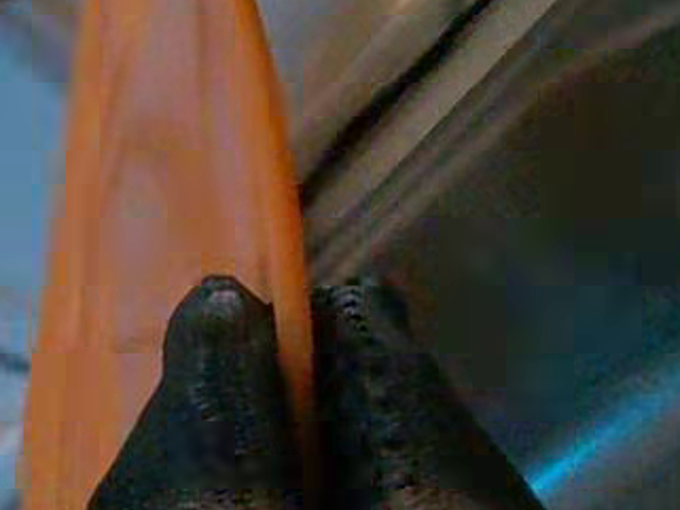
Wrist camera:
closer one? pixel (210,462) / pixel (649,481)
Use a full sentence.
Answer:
Out of pixel (210,462) and pixel (649,481), closest to the camera is pixel (210,462).
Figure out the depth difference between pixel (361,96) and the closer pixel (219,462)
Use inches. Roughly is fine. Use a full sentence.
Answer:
From the viewpoint, pixel (361,96) is farther than pixel (219,462) by approximately 16 in.
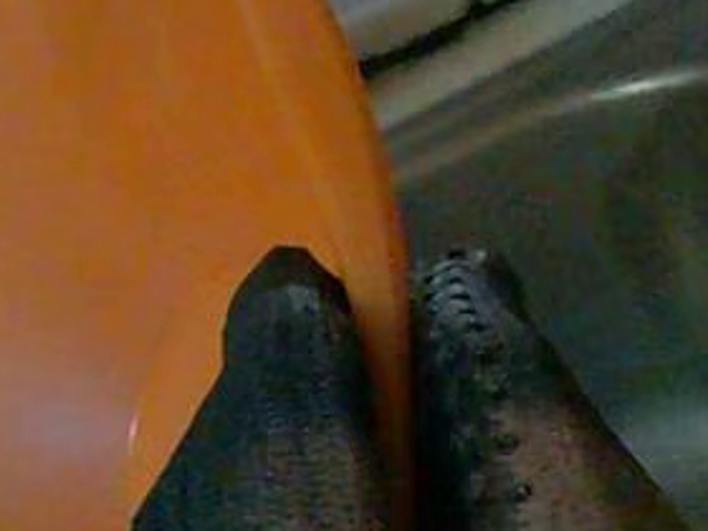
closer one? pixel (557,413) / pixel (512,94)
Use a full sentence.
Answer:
Out of pixel (557,413) and pixel (512,94), closest to the camera is pixel (557,413).
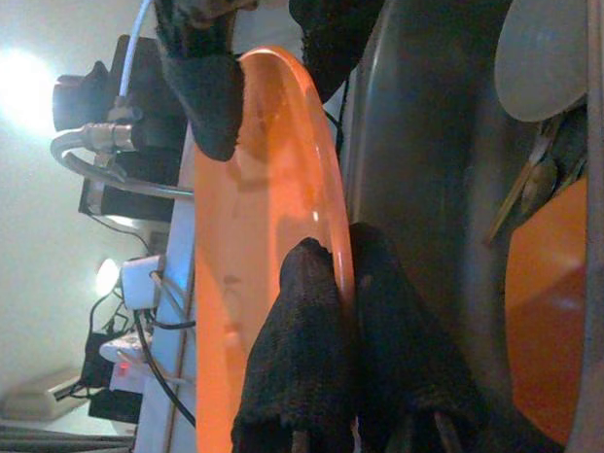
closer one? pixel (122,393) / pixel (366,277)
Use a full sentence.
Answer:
Out of pixel (122,393) and pixel (366,277), closest to the camera is pixel (366,277).
